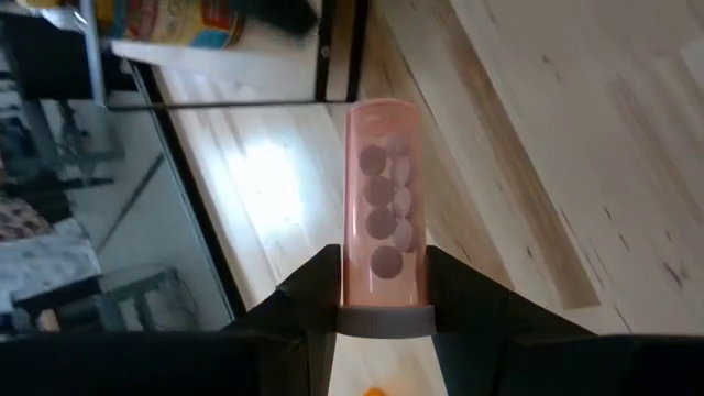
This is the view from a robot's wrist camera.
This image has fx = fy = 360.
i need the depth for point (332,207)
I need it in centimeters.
~34.1cm.
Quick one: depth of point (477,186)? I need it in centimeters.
~24.5cm.
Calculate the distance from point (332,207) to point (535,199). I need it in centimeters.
~17.9cm.
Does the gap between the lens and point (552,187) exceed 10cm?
Yes.
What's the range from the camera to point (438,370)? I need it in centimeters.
~29.5cm.
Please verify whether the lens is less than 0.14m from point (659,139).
No.
